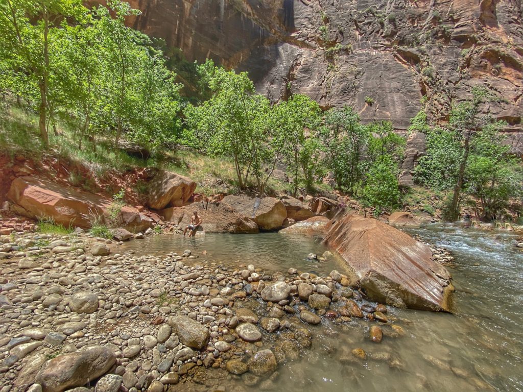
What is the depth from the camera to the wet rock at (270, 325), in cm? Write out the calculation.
Edges: (260, 325), (280, 325)
Actual size parallel to the image plane ≈ 31.4 cm
Apparent size = 280 - 260 = 20 px
Focal length ≈ 210 px
Distance = focal length × actual size / apparent size = 210 × 31.4 / 20 = 329.7 cm
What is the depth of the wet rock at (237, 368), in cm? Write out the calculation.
Edges: (225, 366), (247, 366)
Actual size parallel to the image plane ≈ 28.5 cm
Apparent size = 247 - 225 = 22 px
Distance = focal length × actual size / apparent size = 210 × 28.5 / 22 = 272.0 cm
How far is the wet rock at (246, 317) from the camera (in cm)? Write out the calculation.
Edges: (235, 314), (258, 317)
Actual size parallel to the image plane ≈ 38.7 cm
Apparent size = √((258 - 235)² + (317 - 314)²) = 23 px
Distance = focal length × actual size / apparent size = 210 × 38.7 / 23 = 353.3 cm
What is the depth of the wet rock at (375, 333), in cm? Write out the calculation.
Edges: (376, 325), (376, 342)
Actual size parallel to the image plane ≈ 28.0 cm
Apparent size = 342 - 325 = 17 px
Distance = focal length × actual size / apparent size = 210 × 28.0 / 17 = 345.9 cm
